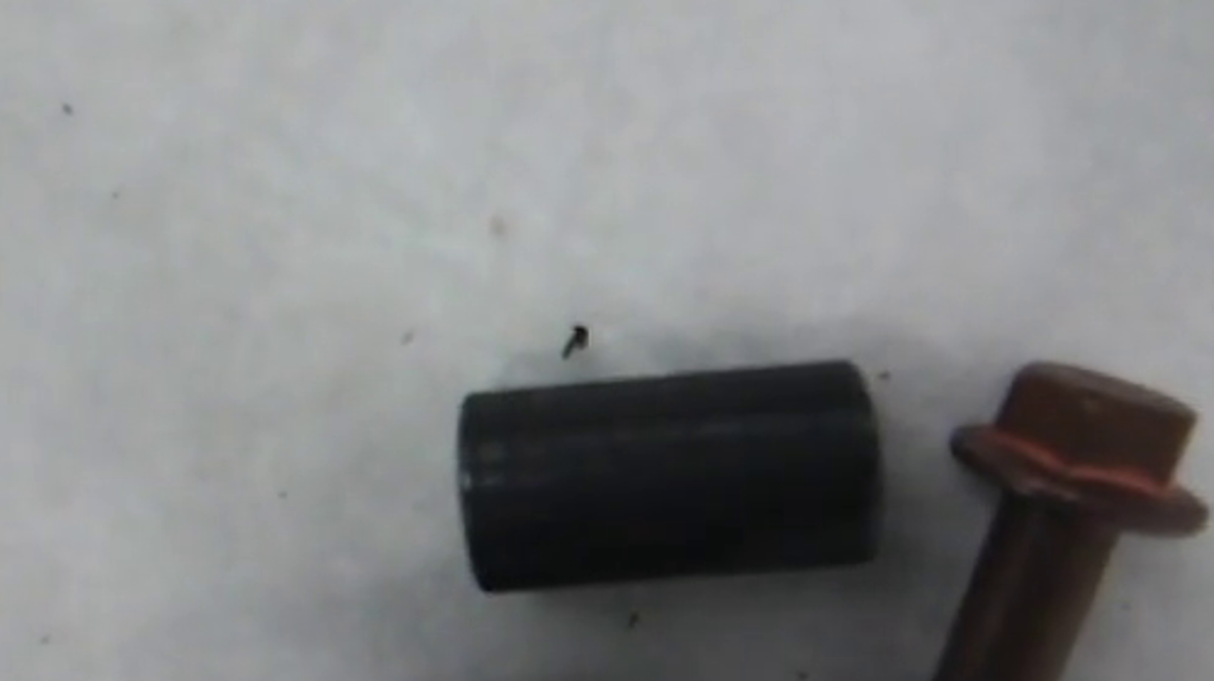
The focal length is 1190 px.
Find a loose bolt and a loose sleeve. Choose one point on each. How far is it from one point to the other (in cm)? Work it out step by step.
Loose bolt: pixel (1025, 648), depth ≈ 10.4 cm
Loose sleeve: pixel (670, 475), depth ≈ 9.9 cm
Offset across the image ≈ 3.5 cm
Depth offset = 10.4 - 9.9 = 0.5 cm
Total distance = √(offset across the image² + depth offset²) = √(3.5² + 0.5²) = 3.5 cm
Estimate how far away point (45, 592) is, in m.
0.118
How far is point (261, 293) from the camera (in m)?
0.110
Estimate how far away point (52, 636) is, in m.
0.120
